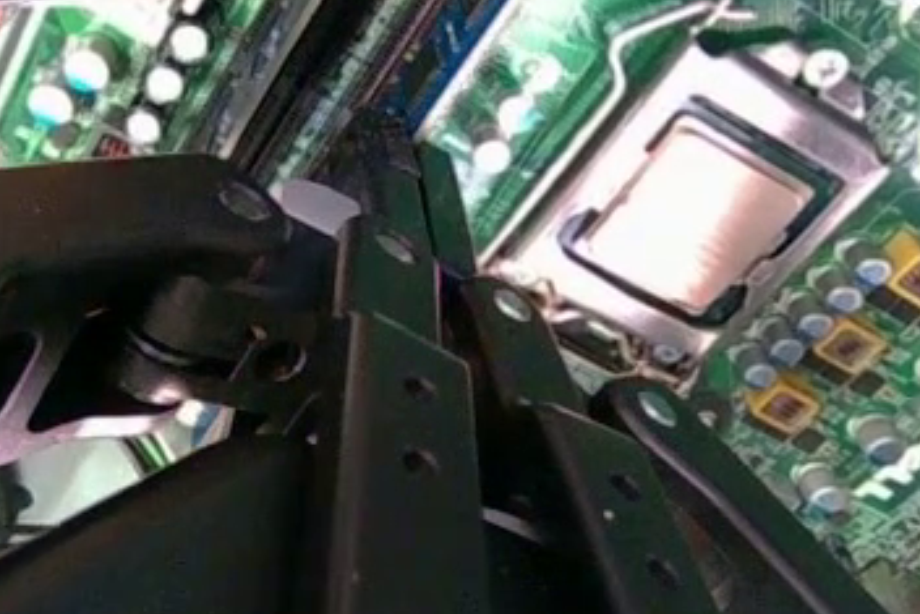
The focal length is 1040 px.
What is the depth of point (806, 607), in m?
0.100
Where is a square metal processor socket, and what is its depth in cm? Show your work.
Pixel: (709, 210)
Edges: (639, 288), (753, 155)
Apparent size = sqrt((753 - 639)^2 + (288 - 155)^2) = 175 px
Actual size: about 3.2 cm
Distance from the camera = focal length * actual size / apparent size = 1040 * 3.2 / 175 = 19.0 cm
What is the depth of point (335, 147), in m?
0.178
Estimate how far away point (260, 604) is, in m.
0.074
